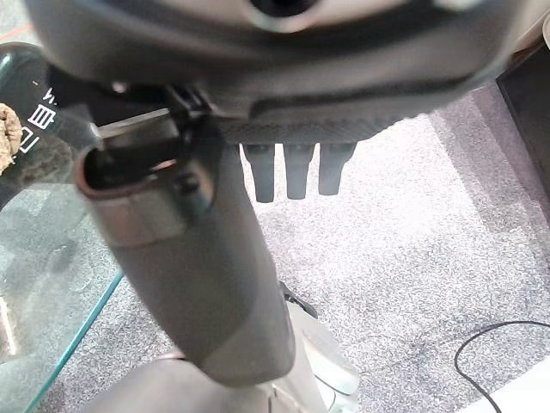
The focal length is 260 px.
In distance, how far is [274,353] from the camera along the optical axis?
8.8cm

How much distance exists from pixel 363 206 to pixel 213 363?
1.850ft

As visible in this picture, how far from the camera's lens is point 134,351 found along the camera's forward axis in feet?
1.893

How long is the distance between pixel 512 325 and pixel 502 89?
21.34 inches

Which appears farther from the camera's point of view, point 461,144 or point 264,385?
point 461,144

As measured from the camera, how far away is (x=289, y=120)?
0.063 metres

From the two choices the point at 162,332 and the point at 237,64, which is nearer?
the point at 237,64

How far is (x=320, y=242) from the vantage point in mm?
582

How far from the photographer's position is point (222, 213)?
0.060 meters

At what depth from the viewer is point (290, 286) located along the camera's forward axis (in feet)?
1.865

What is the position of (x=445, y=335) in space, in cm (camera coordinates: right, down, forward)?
(36.1, 25.4, 54.8)

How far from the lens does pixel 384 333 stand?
55.2 cm

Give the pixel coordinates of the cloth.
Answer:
(9,138)

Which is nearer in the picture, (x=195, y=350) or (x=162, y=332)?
(x=195, y=350)

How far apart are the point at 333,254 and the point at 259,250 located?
52.5 cm

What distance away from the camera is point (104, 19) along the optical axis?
0.040m

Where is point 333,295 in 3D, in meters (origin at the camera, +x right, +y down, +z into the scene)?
(0.126, 0.175, 0.564)

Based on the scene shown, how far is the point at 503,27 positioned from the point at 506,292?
72.3 centimetres
